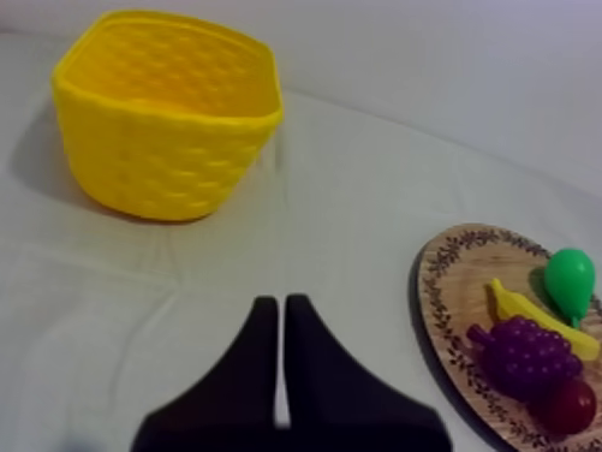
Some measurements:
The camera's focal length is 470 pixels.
**Give the depth of the surface at (328, 40) relative to the camera. (in inches) Digits only.**
25

**What's the camera's distance to the surface at (534, 400) in inches? Digits only.**
14

**At what distance from the camera does the surface at (78, 265) appear in inches? Digits only.**
13

**Report the point-to-point distance between the surface at (215, 64) and the surface at (78, 265). (in inches) Digits only.**
11

